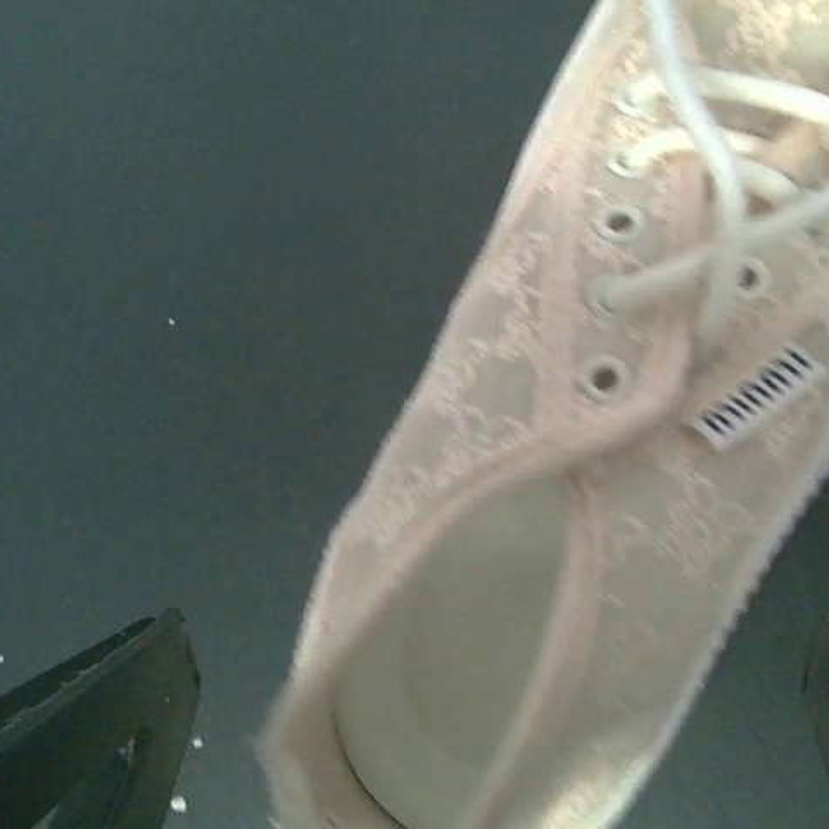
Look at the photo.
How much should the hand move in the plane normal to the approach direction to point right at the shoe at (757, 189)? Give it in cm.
Right: 4.7 cm; up: 5.6 cm.
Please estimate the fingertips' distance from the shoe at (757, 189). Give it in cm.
9.2 cm.
